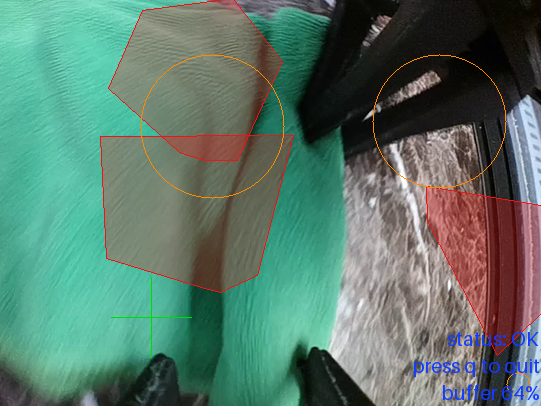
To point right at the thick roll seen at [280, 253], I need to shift 1 cm right and 3 cm up.
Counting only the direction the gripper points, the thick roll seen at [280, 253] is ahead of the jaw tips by 2 cm.
